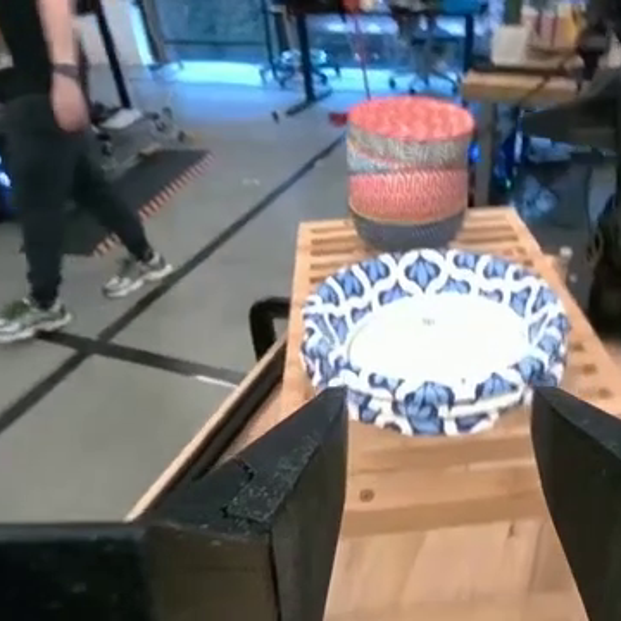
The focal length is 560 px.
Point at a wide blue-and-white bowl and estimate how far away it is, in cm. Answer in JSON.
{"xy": [456, 285], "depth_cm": 46.2}
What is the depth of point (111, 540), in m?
0.035
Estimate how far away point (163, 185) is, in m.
3.958
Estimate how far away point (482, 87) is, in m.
2.017
